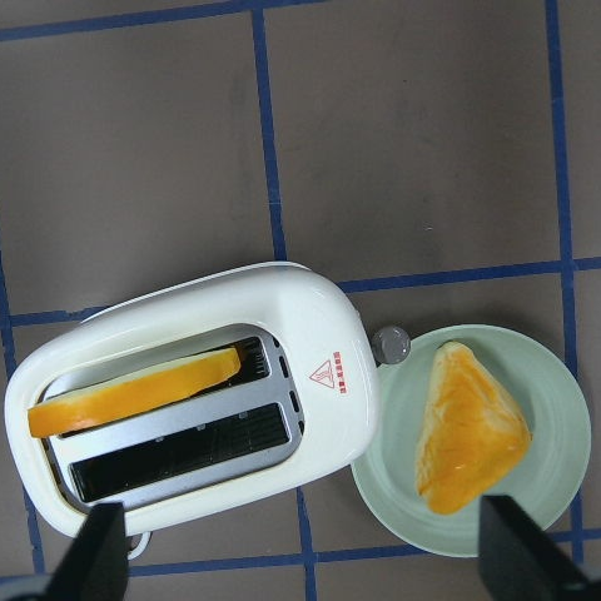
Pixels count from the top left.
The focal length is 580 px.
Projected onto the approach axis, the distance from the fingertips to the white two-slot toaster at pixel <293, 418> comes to 18cm.
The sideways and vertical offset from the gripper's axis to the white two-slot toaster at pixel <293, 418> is 1cm to the right and 3cm down.
